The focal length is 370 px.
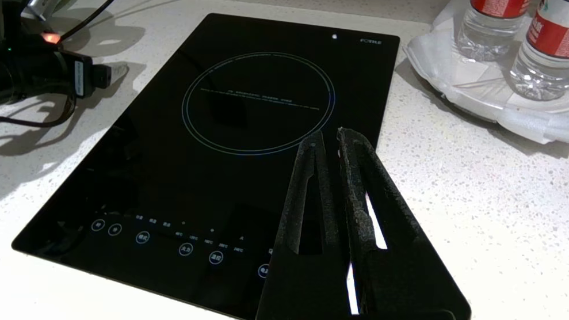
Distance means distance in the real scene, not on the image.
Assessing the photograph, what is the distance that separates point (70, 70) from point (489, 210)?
1.550 feet

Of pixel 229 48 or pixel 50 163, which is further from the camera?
pixel 229 48

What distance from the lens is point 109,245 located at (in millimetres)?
352

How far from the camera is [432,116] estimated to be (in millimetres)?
427

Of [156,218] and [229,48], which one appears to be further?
[229,48]

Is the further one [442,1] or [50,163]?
[442,1]

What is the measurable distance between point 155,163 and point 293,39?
26.8 cm

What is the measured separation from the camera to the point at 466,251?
324 mm

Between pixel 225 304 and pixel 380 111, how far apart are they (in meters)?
0.27

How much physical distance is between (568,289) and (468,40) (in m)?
0.29

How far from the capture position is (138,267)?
335 mm

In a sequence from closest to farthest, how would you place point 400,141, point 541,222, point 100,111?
point 541,222
point 400,141
point 100,111

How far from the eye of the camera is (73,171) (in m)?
0.41

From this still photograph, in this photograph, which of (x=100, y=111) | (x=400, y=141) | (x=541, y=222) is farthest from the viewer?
(x=100, y=111)

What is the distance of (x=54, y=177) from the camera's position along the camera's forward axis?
0.41 m

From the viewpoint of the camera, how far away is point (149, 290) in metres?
0.32

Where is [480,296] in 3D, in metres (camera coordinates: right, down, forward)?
(0.162, 0.114, 0.299)

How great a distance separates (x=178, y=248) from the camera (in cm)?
34.4

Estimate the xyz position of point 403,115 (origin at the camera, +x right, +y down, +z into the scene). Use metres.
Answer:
(0.140, -0.052, 0.430)

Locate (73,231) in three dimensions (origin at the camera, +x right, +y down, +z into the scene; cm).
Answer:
(-20.1, 6.8, 36.6)

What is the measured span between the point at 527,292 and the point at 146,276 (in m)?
0.32

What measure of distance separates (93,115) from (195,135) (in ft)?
0.47

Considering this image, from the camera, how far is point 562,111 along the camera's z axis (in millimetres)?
373
